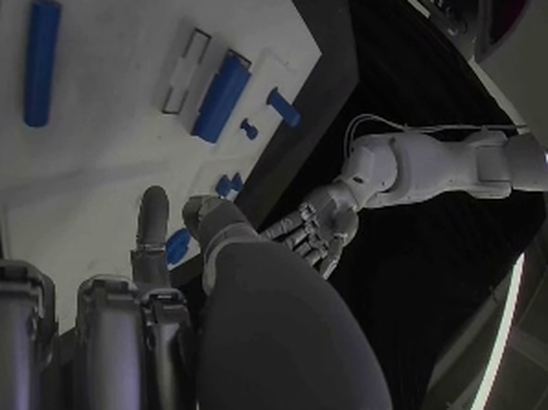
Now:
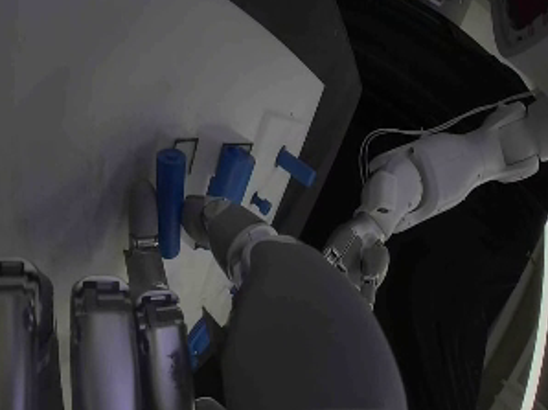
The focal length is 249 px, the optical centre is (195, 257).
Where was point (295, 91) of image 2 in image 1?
[294, 44]
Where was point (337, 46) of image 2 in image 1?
[339, 24]
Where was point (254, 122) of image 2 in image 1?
[255, 52]
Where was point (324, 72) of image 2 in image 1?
[324, 43]
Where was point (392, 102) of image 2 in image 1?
[387, 106]
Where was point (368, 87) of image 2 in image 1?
[367, 85]
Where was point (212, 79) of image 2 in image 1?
[228, 0]
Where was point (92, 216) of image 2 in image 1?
[119, 64]
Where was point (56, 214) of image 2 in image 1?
[94, 48]
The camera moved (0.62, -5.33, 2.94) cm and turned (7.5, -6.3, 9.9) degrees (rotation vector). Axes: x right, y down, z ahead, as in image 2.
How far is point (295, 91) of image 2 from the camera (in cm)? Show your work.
Same point in image 1: (294, 44)
Lens distortion: too large to triangulate
Depth ≈ 23.4 cm
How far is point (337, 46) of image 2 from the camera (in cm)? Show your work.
Same point in image 1: (339, 24)
Lens distortion: too large to triangulate
Depth ≈ 27.7 cm
